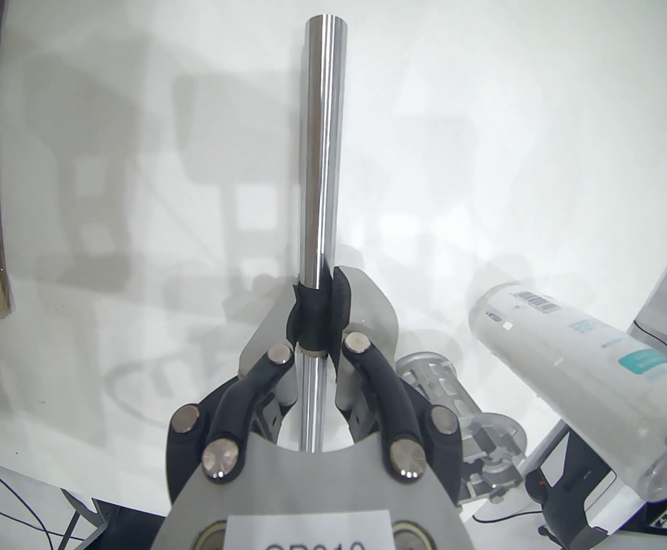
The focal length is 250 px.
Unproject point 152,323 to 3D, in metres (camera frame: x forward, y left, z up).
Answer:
(0.140, 0.099, -0.025)

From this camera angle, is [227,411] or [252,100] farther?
[252,100]

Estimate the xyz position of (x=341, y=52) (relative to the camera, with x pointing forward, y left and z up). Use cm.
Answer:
(8.2, -0.4, 7.9)

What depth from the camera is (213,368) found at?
15.1cm

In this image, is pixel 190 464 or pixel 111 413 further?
pixel 111 413

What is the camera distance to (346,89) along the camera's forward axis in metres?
0.10

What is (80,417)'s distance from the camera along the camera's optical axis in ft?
0.53

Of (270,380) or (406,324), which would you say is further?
(406,324)

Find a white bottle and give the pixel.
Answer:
(563, 345)

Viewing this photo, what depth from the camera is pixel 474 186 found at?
12.0cm

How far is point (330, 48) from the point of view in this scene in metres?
0.08

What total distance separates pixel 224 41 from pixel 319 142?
66mm

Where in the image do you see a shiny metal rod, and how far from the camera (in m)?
[318,155], 0.091 m

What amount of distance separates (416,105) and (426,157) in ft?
0.07

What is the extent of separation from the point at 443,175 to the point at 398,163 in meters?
0.02

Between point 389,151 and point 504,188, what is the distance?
6.1 cm

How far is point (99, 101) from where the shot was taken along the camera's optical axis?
0.10 metres

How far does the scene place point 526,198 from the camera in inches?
4.85

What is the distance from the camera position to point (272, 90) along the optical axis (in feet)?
0.34
